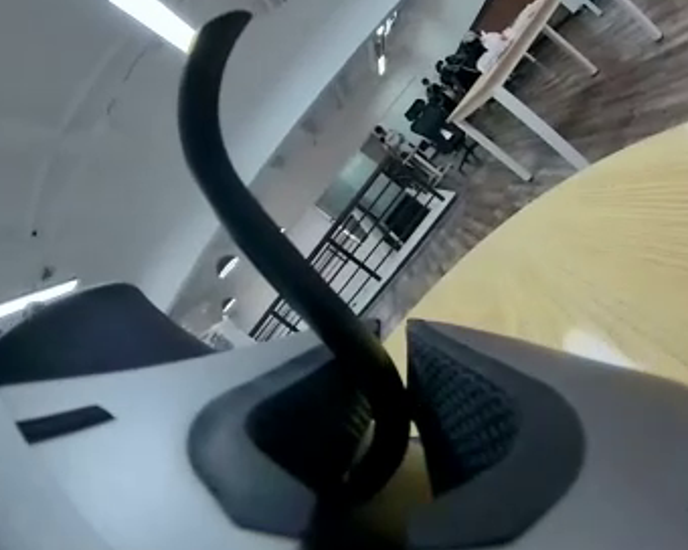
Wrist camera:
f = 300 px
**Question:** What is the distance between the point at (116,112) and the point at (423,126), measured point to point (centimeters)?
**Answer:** 378.9 cm.

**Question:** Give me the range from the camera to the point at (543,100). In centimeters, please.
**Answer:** 244.0 cm.

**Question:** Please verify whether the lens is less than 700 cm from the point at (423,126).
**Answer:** Yes.

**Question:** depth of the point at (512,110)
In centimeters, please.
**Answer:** 119.2 cm.

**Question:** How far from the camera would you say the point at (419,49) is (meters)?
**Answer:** 3.971 m.

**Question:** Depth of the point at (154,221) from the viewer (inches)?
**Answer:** 159.9 in.

